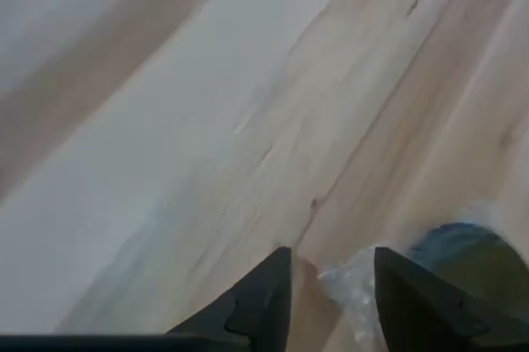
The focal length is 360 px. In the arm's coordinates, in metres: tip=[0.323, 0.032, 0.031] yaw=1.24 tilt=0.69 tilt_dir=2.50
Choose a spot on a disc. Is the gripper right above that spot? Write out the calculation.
Disc: at (469, 264)
Going straight down, the gripper lands at: (305, 276)
Error right in the picture ≈ 0.077 m
Error up in the picture ≈ 0.006 m
Picture right, in the arm's axes = (cos(yaw), sin(yaw)) = (cos(1.24), sin(1.24)) = (0.325, 0.946)
Picture up, in the arm's axes = (-sin(yaw), cos(yaw)) = (-0.946, 0.325)
Move = error right × picture right + error up × picture up = 0.077 × (0.325, 0.946) + 0.006 × (-0.946, 0.325) = (0.019, 0.075) m
Target = tip + move = (0.323, 0.032) + (0.019, 0.075) = (0.342, 0.107) m
Length of the move = √(0.019² + 0.075²) = 0.077 m
Lined up (within 0.02 m)? 0.077 ≥ 0.02, so no
